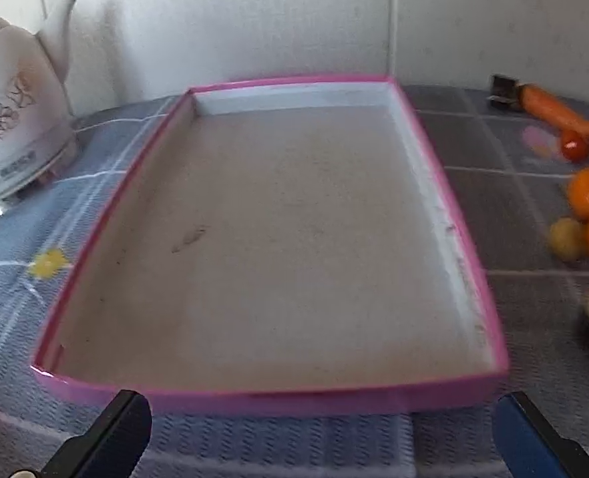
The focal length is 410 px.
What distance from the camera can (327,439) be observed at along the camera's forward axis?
13.9 centimetres

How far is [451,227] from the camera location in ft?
0.628

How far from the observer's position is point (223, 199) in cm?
26.2

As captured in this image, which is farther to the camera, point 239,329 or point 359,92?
point 359,92

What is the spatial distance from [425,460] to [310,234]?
135 mm

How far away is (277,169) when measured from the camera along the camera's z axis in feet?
0.931

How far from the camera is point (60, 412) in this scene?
151mm

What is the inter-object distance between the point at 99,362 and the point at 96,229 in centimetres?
7.1

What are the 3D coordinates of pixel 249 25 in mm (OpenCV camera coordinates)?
(-50, -226, 390)

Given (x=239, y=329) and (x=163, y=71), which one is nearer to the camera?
(x=239, y=329)

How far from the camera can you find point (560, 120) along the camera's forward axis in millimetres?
324

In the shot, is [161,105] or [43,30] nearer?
[43,30]

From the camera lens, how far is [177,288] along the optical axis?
203mm

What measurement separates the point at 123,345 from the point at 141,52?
36.0cm

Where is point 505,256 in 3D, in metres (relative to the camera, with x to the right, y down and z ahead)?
(0.117, 0.008, 0.205)

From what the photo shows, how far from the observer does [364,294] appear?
191 millimetres

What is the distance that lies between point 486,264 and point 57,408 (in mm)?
227

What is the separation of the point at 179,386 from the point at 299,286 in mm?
75

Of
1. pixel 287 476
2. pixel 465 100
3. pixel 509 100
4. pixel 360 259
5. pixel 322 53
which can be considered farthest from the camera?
pixel 322 53

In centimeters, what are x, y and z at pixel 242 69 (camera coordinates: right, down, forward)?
(-5.9, -18.7, 42.4)

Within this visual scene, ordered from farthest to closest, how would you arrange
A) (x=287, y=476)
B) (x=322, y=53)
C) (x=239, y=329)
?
(x=322, y=53), (x=239, y=329), (x=287, y=476)

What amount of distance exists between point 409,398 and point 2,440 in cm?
18.1

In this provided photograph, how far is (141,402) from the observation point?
0.318ft
